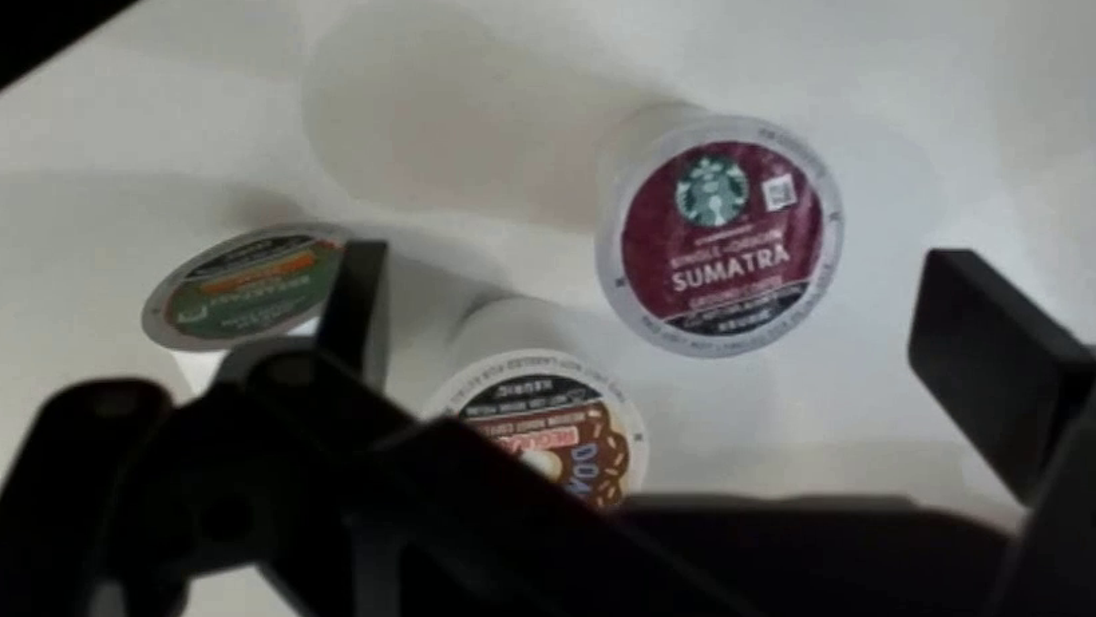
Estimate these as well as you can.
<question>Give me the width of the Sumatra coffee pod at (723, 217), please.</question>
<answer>50mm</answer>
